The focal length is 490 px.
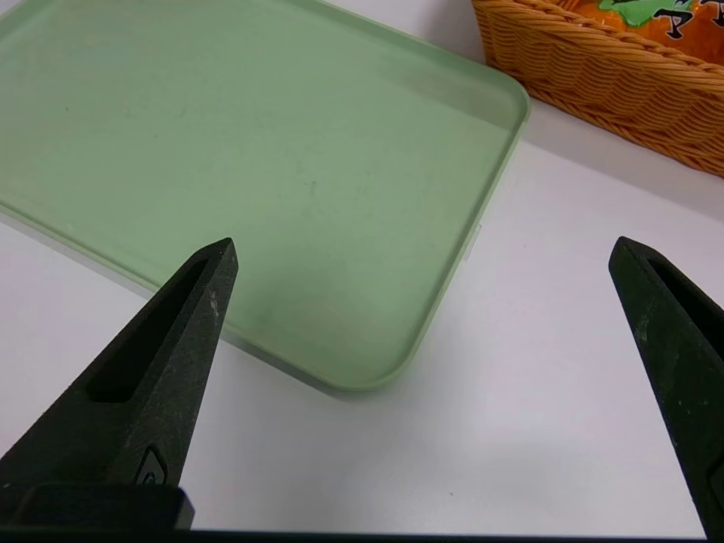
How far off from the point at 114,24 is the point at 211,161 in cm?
16.3

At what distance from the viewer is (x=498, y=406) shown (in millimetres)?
265

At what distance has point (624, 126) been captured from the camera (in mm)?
352

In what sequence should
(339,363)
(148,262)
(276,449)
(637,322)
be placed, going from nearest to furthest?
(637,322) → (276,449) → (339,363) → (148,262)

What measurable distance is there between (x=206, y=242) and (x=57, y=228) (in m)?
0.091

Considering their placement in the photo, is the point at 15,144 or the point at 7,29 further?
the point at 7,29

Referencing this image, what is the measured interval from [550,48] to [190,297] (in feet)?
1.009

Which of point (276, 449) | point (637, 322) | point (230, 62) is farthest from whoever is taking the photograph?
point (230, 62)

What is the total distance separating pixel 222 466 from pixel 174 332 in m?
0.185

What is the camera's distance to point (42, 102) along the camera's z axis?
349 mm

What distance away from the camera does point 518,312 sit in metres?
0.291

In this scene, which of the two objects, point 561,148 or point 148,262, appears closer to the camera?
point 148,262

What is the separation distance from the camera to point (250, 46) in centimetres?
38.4

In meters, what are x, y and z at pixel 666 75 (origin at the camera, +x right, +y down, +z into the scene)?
(0.177, -0.114, 0.276)

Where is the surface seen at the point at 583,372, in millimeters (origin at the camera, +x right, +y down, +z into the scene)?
(127, 58, 275)

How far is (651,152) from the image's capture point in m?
0.355

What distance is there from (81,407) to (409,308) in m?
0.227

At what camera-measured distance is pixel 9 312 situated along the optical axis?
280 millimetres

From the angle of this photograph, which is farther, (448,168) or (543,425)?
(448,168)

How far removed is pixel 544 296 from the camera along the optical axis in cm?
29.7

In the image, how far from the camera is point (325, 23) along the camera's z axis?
0.400m

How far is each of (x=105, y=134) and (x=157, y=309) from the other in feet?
0.975

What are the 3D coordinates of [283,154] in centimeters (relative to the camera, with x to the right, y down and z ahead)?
(-5.3, -8.0, 33.7)
